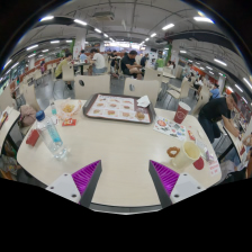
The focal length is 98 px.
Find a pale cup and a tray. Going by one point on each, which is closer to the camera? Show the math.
Pale cup: pixel (191, 151), depth ≈ 33.3 cm
Tray: pixel (118, 108), depth ≈ 59.7 cm
Compare the depths: 33.3 < 59.7
Closer to the camera: pale cup
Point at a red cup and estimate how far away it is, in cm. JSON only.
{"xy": [181, 113], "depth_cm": 52.3}
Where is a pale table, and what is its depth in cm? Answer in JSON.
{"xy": [124, 146], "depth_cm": 40.6}
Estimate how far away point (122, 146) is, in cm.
40.5
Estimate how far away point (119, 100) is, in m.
0.672
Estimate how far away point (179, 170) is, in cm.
34.1
